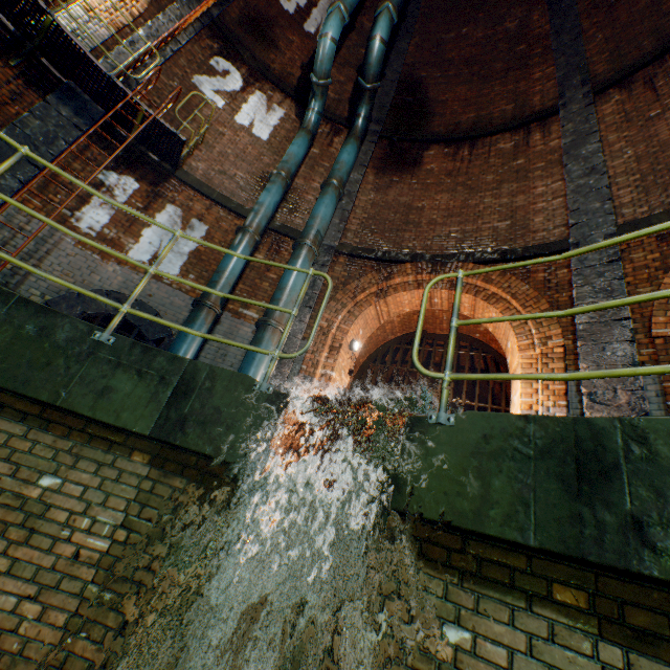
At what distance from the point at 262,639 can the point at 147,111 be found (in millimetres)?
8086

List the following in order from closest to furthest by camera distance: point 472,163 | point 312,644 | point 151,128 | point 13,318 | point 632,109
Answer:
point 312,644 < point 13,318 < point 151,128 < point 632,109 < point 472,163

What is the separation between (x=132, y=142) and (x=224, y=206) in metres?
2.10

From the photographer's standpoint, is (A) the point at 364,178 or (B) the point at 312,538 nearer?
(B) the point at 312,538

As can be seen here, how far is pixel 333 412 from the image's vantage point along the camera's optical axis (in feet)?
22.2

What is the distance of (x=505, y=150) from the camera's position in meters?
8.98

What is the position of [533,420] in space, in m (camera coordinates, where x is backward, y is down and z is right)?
(-1.96, 0.50, 1.16)

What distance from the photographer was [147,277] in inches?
124

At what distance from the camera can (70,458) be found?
2738mm

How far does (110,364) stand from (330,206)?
6.51 meters

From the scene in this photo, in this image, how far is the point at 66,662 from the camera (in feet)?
7.28

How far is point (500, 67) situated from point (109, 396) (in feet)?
45.1

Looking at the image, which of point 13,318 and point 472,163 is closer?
point 13,318

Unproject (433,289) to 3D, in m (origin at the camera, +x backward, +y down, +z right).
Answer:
(-7.30, -0.99, 2.15)

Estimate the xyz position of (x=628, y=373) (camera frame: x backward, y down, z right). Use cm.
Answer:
(-176, 20, 154)

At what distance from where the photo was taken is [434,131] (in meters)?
10.5

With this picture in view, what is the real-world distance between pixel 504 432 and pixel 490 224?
7.00 m

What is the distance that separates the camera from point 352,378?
9523 millimetres

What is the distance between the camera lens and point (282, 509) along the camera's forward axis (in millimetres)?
2592

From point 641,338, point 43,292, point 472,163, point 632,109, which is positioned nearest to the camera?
point 641,338

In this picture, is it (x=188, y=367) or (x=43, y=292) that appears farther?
(x=43, y=292)

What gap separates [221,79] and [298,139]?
8.89ft

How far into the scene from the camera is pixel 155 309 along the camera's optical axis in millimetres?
6293
